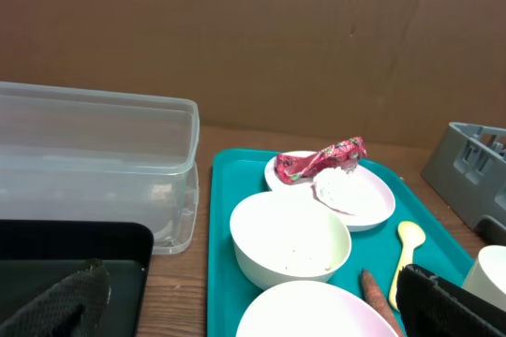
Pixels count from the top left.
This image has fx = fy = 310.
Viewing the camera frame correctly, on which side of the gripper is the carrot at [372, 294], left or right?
right
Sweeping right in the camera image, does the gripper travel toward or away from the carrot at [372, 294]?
toward
